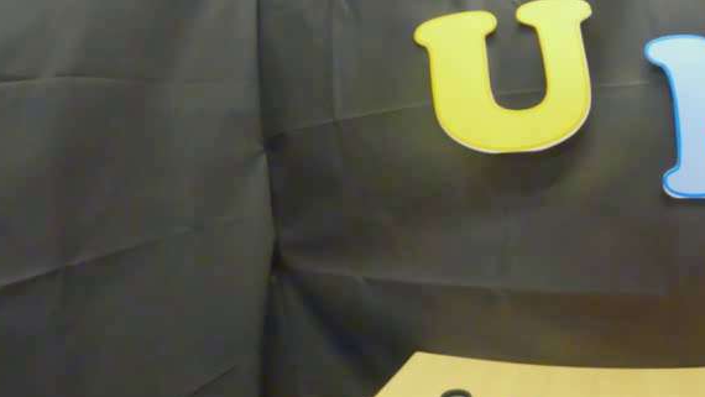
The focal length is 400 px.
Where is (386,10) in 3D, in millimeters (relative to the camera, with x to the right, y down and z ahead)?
(69, -538, 889)

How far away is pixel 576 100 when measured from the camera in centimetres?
64.0

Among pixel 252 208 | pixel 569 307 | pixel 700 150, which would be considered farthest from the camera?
pixel 252 208

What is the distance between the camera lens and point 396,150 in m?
0.867

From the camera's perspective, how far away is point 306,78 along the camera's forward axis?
1019mm

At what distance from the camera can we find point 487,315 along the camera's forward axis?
29.82 inches

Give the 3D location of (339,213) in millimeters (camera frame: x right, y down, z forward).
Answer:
(-32, 40, 959)

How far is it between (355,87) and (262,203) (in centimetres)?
44.7

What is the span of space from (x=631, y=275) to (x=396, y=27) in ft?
2.648

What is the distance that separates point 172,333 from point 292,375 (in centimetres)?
44.6

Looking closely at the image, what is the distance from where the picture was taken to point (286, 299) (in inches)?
41.89

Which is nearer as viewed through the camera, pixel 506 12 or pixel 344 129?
pixel 506 12

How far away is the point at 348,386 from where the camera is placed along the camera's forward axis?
979 mm

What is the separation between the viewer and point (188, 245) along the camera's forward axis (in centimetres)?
89.8

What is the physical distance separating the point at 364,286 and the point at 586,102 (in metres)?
0.681

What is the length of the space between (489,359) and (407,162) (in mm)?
528

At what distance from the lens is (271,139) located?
3.545 ft

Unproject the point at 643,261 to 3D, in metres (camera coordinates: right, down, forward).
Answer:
(0.531, 0.121, 0.573)

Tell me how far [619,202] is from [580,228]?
9.4cm

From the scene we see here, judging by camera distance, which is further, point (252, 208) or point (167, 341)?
point (252, 208)

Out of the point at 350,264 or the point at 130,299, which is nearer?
the point at 130,299

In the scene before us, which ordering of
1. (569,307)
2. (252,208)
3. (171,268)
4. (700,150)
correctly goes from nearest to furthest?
1. (700,150)
2. (569,307)
3. (171,268)
4. (252,208)

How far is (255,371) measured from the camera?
992 millimetres
